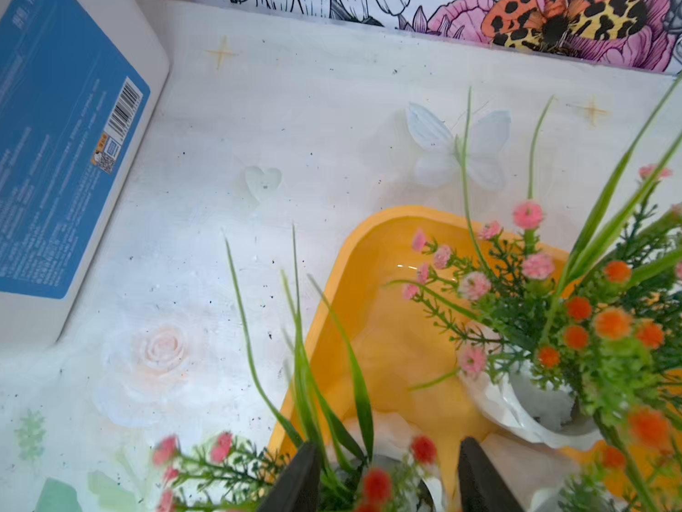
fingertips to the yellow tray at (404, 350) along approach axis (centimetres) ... 14.7
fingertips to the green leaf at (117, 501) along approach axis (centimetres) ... 7.5
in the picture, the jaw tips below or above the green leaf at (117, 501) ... above
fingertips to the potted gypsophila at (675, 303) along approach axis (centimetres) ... 5.1
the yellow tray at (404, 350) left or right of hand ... right
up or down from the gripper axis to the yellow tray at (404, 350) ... down
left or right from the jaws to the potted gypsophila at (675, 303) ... right
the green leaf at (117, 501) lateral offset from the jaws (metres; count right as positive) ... -0.208
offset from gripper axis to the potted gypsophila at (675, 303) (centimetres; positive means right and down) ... 12.2, -2.1
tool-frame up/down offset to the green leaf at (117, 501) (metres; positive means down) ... 0.161
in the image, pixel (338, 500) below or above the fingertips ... below
